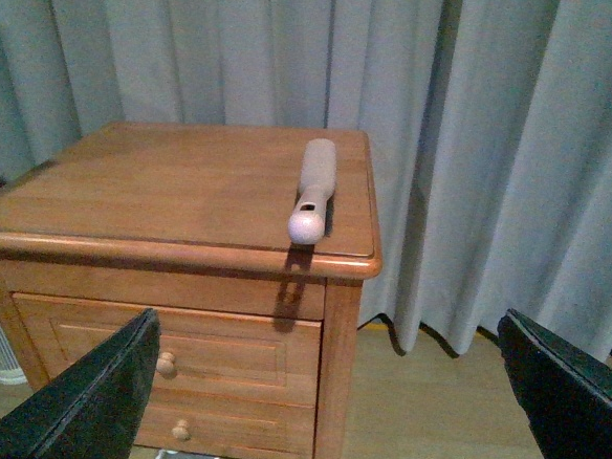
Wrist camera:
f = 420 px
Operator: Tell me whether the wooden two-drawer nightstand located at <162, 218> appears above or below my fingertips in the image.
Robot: Above.
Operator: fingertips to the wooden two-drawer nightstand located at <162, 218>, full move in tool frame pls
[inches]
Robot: 5.8 inches left / 5.6 inches down / 12.5 inches forward.
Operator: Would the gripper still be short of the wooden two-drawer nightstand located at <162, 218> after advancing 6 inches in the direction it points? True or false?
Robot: True.
